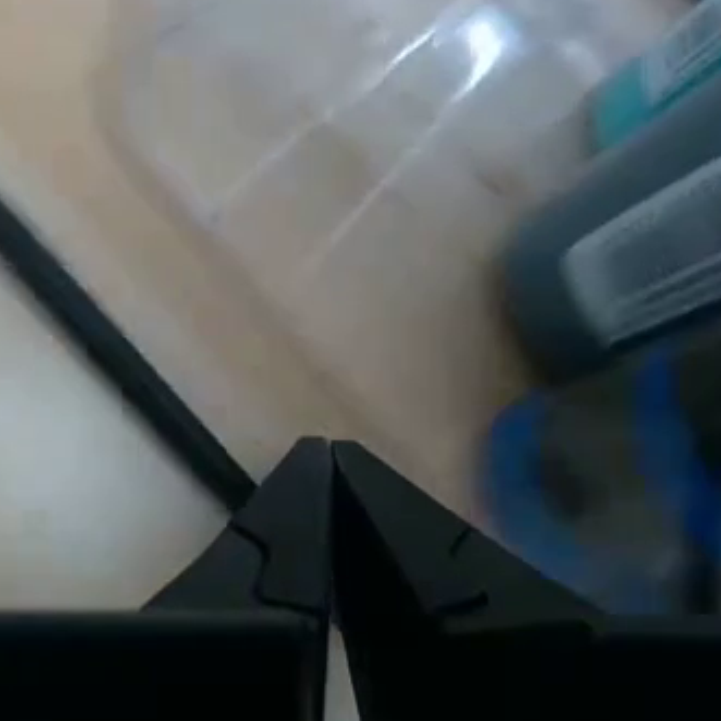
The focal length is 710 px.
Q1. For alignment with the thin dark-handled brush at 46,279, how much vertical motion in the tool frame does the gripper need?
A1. Should be 30 millimetres up.

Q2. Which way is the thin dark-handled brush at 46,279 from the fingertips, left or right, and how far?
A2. Close to 40 millimetres to the left.

